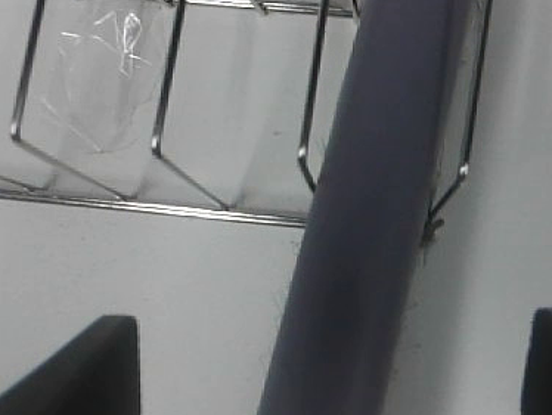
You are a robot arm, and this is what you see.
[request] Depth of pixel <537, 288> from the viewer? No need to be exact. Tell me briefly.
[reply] The range from the camera to pixel <537, 288> is 269 mm.
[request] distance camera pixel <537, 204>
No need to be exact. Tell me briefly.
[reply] Relative to the camera, pixel <537, 204> sits at a depth of 271 mm.
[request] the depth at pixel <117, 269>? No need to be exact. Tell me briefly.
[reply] Pixel <117, 269> lies at roughly 291 mm from the camera.
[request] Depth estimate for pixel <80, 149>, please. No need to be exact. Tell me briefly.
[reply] Pixel <80, 149> has a depth from the camera of 297 mm.
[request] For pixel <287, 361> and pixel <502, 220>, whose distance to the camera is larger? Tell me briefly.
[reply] Looking at pixel <287, 361> and pixel <502, 220>, the one further back is pixel <502, 220>.
